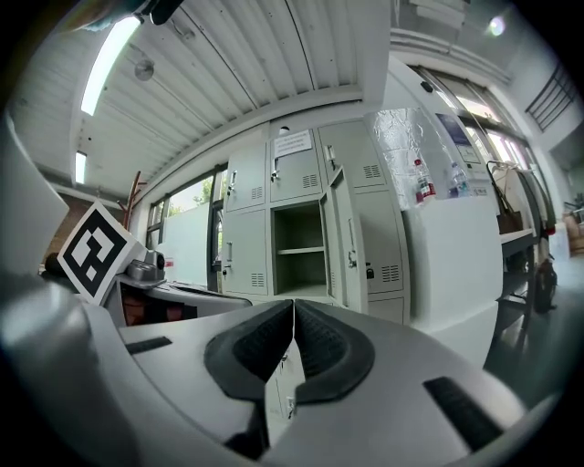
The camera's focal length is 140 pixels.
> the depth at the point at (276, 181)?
68.9 cm
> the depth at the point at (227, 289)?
67.6 cm
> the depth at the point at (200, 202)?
204.4 cm
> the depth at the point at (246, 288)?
64.2 cm
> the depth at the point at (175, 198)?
240.3 cm
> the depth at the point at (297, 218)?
95.8 cm
